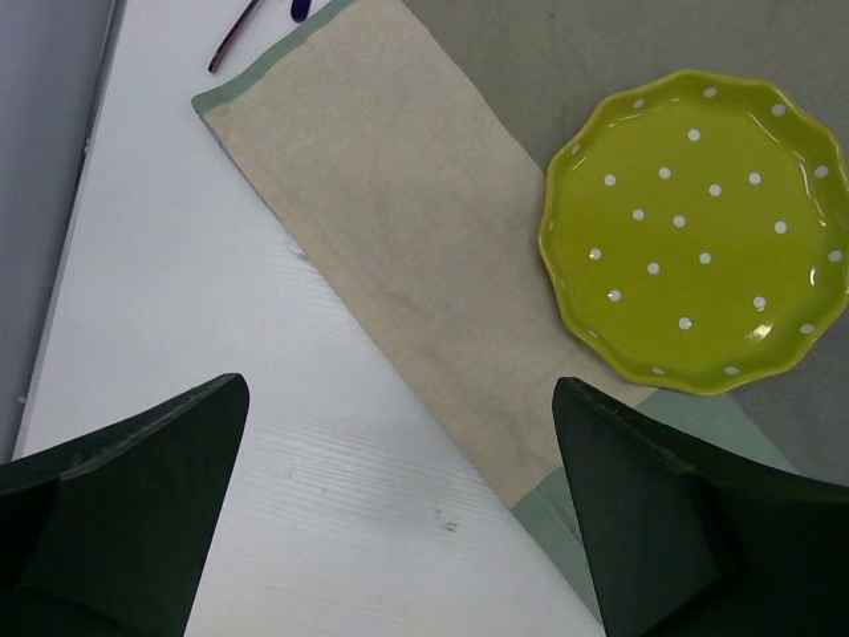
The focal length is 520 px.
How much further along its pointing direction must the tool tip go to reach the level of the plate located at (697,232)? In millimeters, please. 171mm
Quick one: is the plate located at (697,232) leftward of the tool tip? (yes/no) no
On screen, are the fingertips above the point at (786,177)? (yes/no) no
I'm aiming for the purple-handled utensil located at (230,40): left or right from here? left
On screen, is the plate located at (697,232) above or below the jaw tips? above
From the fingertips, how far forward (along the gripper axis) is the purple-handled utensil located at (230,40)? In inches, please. 10.9in
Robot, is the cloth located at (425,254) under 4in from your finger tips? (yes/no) no
